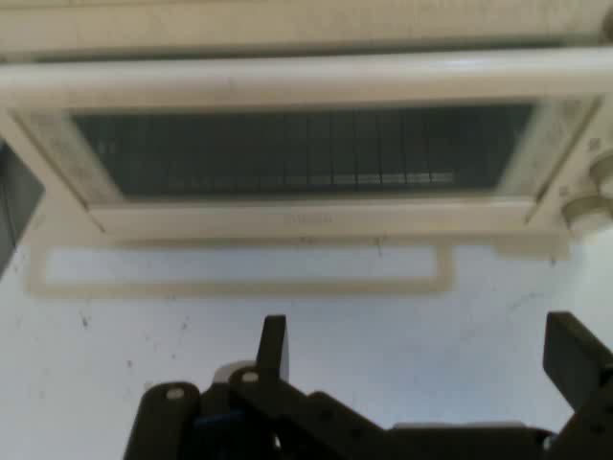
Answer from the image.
The distance between the lens and the spot at pixel column 510, row 267 is 21.6 inches.
The distance between the lens and the spot at pixel column 109, row 433 is 19.4 inches.
The distance between the lens and the spot at pixel column 193, row 229 is 21.7 inches.
The distance between the lens and the spot at pixel column 92, row 303 is 22.0 inches.
The distance between the lens and the spot at pixel column 92, row 56 is 13.2 inches.
